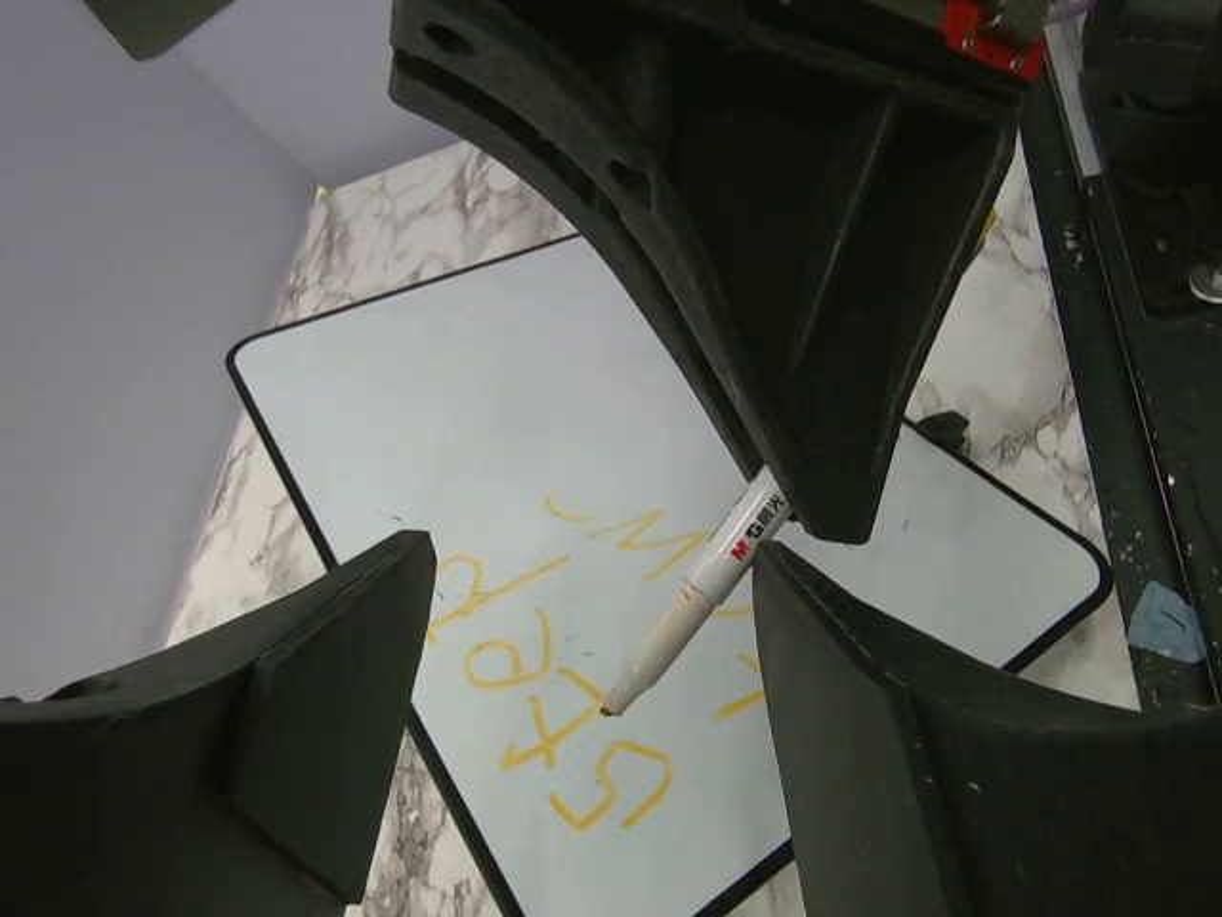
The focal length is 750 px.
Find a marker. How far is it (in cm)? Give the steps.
Pixel: (728, 554)
Opposite edges: (605, 716), (778, 489)
Apparent span = √((778 − 605)² + (716 − 489)²) = 285 px
True span ≈ 5.6 cm
Distance from the camera = focal length × true span / apparent span = 750 × 5.6 / 285 = 14.7 cm
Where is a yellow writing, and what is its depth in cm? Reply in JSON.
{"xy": [520, 677], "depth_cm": 29.8}
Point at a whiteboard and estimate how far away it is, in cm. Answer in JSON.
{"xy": [503, 409], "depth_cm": 41.6}
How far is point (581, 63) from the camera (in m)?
0.11
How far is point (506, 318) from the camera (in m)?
0.48
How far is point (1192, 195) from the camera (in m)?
0.41
